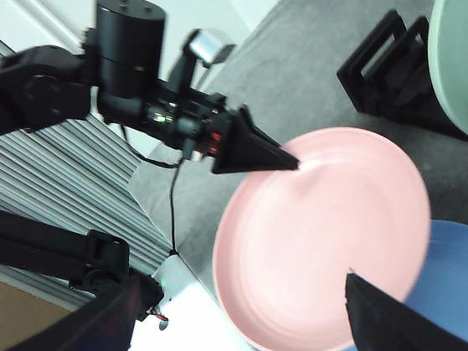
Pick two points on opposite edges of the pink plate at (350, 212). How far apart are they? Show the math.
True span: about 19.6 cm
Edge pixels: (231, 319), (412, 162)
Apparent span = sqrt((412 - 231)^2 + (319 - 162)^2) = 240 px
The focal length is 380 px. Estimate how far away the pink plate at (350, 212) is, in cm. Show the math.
Depth = focal length * true span / apparent span = 380 * 19.6 / 240 = 31.0 cm
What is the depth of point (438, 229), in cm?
38.0
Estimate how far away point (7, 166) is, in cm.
135.2
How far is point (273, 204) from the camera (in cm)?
38.6
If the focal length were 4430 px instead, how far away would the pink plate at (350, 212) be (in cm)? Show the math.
Depth = focal length * true span / apparent span = 4430 * 19.6 / 240 = 361.8 cm
